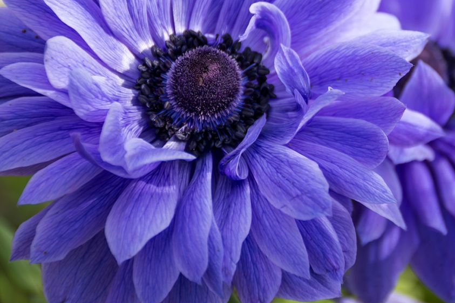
[request] what is distance of the dark disc of flower at (203, 90) to the camera
Report lengths in centimeters. Roughly is fine.
[reply] Approx. 18 cm
[request] How wide is the dark disc of flower at (203, 90) where the fingers would close on it? Report lengths in centimeters. Roughly is fine.
[reply] Approx. 2 cm
